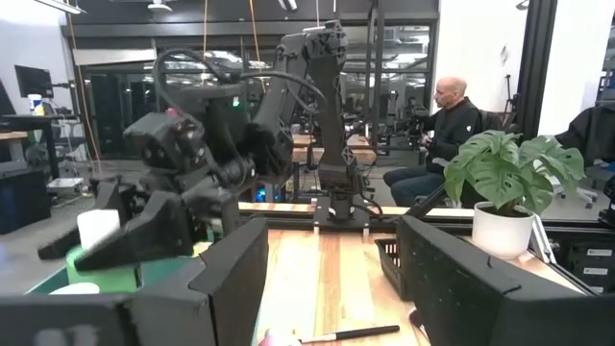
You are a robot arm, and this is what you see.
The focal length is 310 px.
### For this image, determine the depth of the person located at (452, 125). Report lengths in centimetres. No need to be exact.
198 cm

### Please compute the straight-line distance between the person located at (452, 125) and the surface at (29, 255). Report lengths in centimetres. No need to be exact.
322 cm

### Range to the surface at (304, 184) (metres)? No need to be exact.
2.97 m

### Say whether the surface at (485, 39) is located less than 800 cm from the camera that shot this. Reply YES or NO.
YES

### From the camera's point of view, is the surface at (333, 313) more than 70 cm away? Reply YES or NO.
NO

